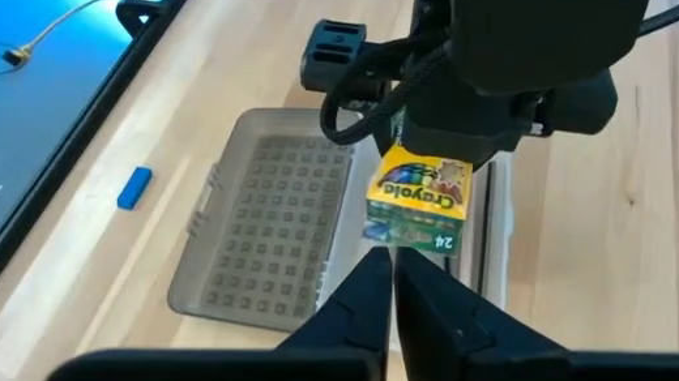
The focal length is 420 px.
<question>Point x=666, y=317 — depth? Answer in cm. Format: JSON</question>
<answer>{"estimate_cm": 29.0}</answer>
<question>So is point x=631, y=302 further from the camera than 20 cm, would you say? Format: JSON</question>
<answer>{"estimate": true}</answer>
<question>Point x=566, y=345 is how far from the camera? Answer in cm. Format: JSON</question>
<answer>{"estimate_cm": 29.6}</answer>
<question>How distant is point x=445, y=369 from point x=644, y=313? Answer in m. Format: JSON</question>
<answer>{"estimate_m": 0.312}</answer>
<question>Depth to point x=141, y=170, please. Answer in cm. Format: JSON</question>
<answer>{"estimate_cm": 47.2}</answer>
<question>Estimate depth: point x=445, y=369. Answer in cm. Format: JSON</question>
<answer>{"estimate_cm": 6.5}</answer>
